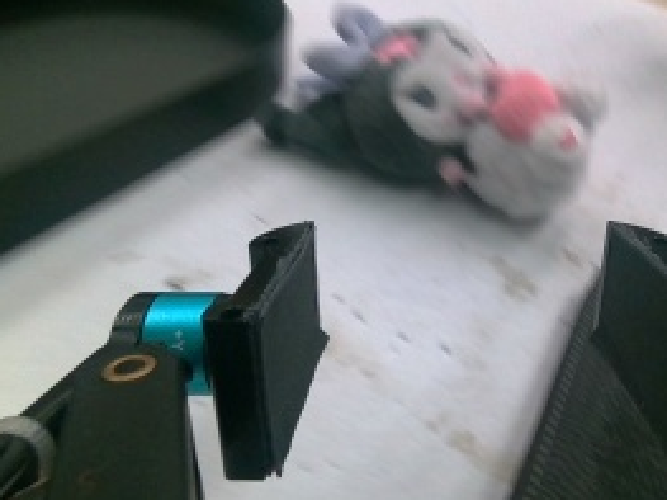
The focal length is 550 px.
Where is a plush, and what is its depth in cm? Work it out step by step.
Position in the image: (409, 110)
Edge pixels: (309, 67), (587, 153)
Span in pixels = √((587 − 309)² + (153 − 67)²) = 291 px
Actual span ≈ 11.5 cm
Distance from the camera = focal length × actual span ÷ span in pixels = 550 × 11.5 ÷ 291 = 21.7 cm
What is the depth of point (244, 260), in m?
0.189
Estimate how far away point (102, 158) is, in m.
0.185
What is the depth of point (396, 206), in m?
0.225
